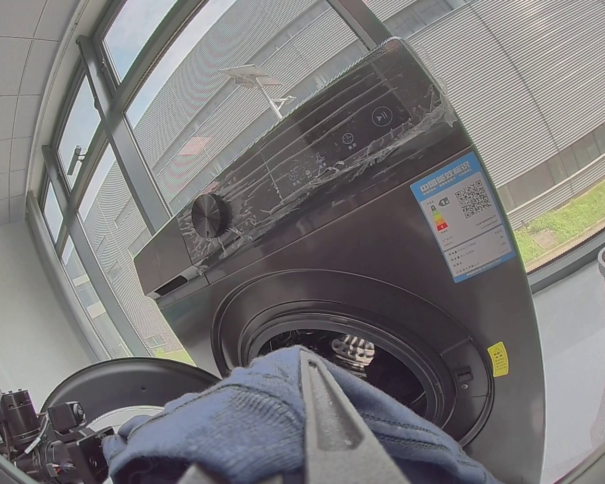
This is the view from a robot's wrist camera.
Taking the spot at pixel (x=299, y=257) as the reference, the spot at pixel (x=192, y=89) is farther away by 832 millimetres.
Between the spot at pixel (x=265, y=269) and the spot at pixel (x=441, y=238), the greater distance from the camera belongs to the spot at pixel (x=265, y=269).
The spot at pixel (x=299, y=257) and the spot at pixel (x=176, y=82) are 1439 millimetres apart.
